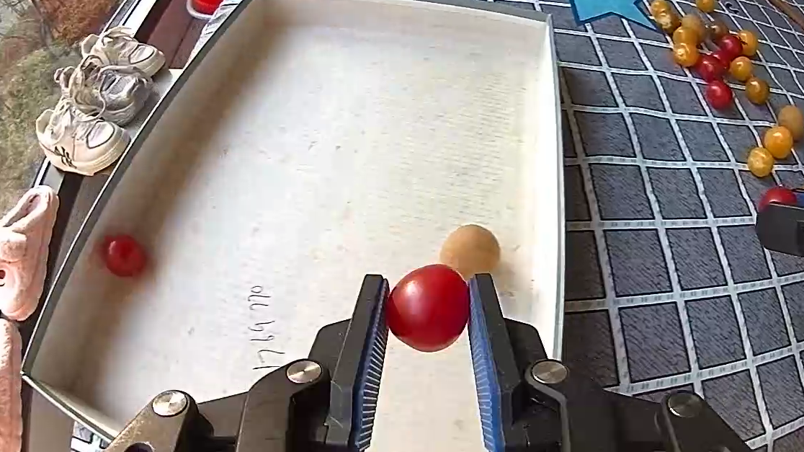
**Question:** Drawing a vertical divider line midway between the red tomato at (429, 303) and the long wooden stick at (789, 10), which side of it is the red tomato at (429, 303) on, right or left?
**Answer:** left

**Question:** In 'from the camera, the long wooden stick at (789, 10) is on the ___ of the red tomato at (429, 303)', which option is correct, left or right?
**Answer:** right

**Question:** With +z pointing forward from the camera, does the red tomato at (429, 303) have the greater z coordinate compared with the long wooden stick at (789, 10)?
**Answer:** no

